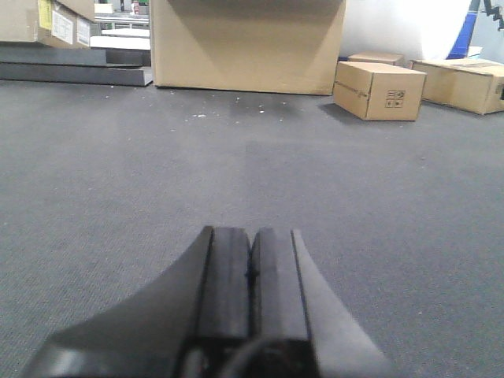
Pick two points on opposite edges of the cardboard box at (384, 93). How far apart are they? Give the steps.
True size ≈ 19.0 cm
Opposite edges: (335, 84), (421, 100)
Size in the image = √((421 - 335)² + (100 - 84)²) = 87 px
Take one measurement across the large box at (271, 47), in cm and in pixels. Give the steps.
True size ≈ 44.1 cm
Opposite edges: (153, 47), (339, 47)
Size in the image = 339 - 153 = 186 px
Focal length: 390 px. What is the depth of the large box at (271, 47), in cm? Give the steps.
Distance from the camera = focal length × true size / size in the image = 390 × 44.1 / 186 = 92.5 cm
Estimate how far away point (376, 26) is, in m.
1.05
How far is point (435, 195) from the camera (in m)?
0.48
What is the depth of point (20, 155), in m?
0.52
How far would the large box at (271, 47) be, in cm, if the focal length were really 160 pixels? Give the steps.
Distance from the camera = focal length × true size / size in the image = 160 × 44.1 / 186 = 37.9 cm
